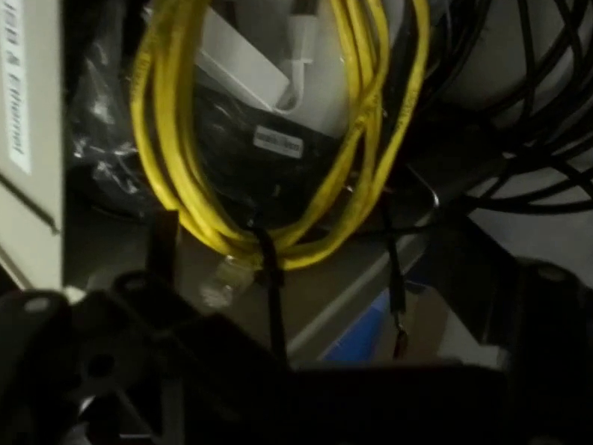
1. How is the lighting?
Dim, with dark shadows
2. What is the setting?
It looks like a cluttered storage spot for cables and electronics accessories.
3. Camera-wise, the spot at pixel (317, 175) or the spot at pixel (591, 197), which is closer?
The spot at pixel (317, 175) is in front.
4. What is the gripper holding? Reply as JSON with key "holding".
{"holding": null}
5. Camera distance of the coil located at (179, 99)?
The coil located at (179, 99) sits about 0.198 m away.
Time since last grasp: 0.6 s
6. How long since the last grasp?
0.6 s
